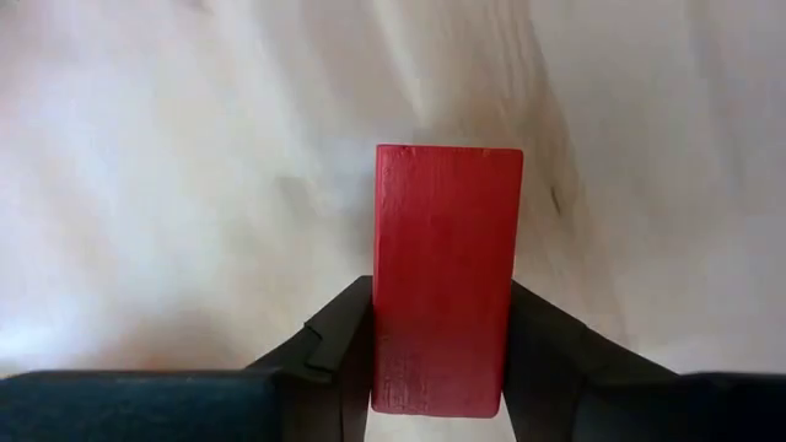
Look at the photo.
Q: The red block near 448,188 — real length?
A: 6 centimeters
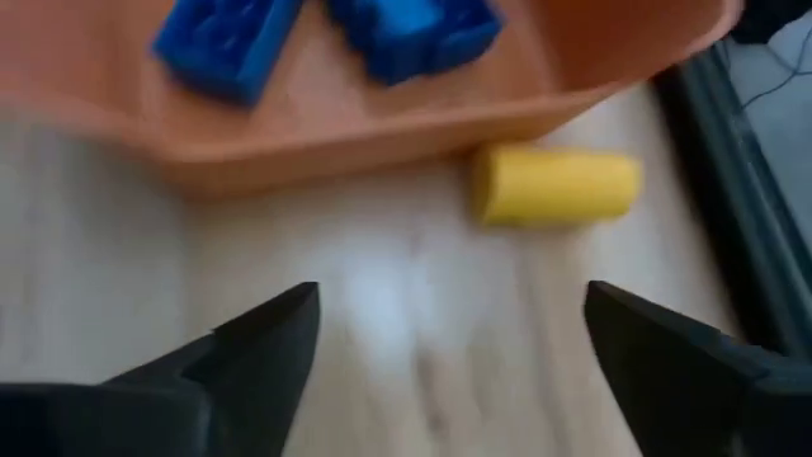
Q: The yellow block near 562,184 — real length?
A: 7 centimeters
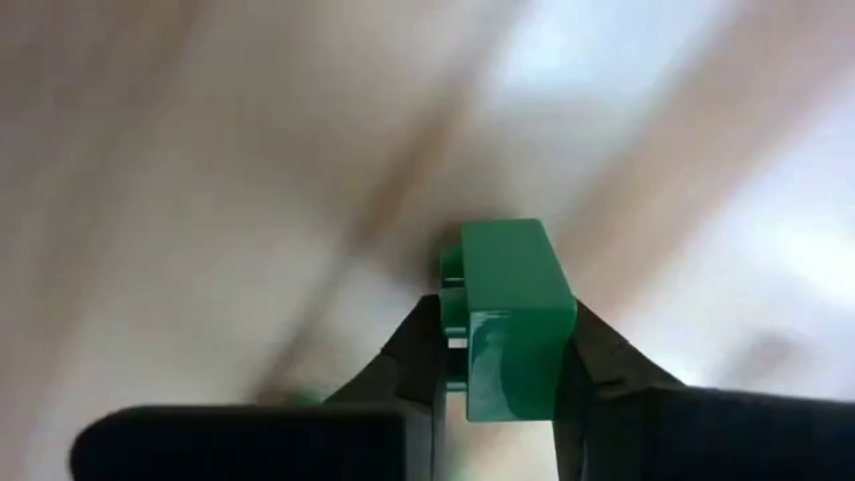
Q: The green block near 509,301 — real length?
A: 4 centimeters
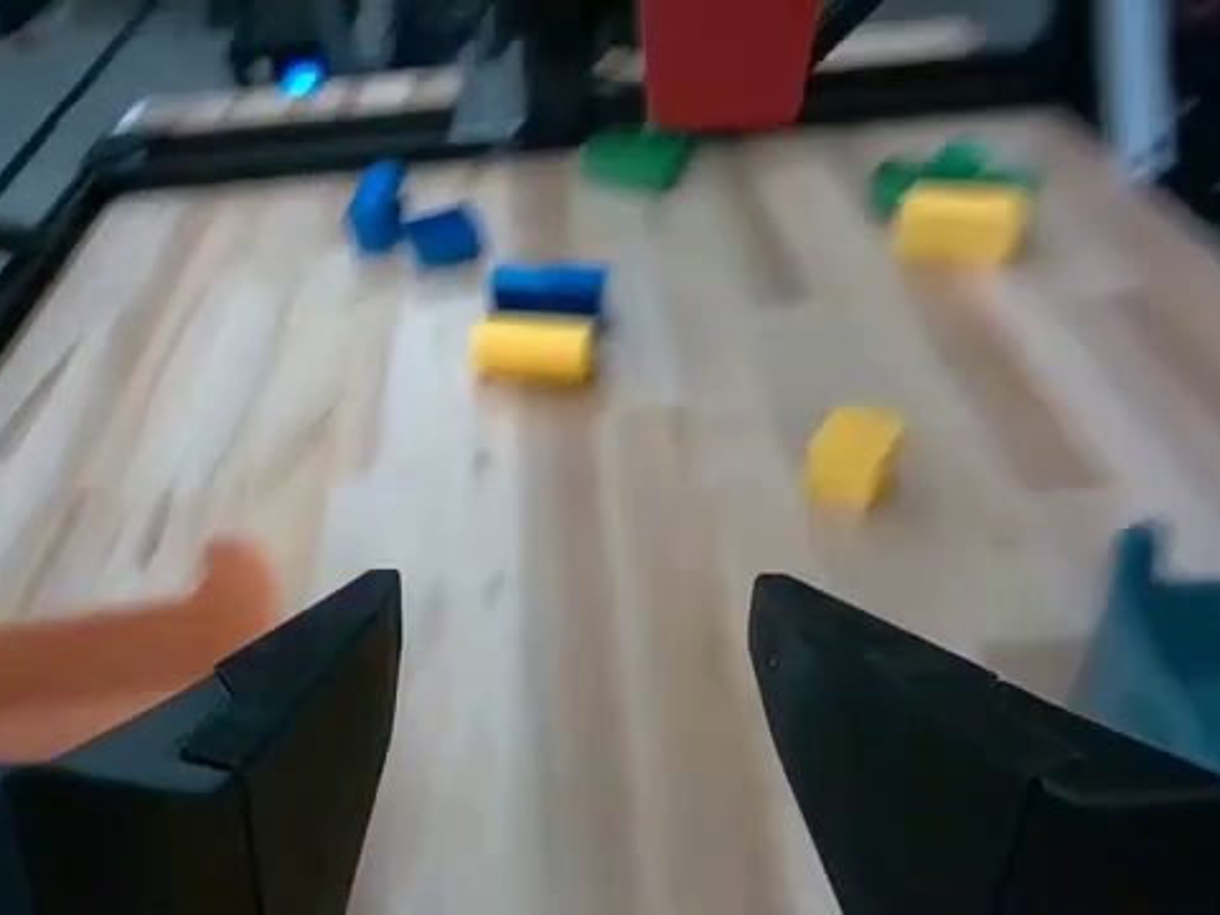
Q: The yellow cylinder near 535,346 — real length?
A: 6 centimeters
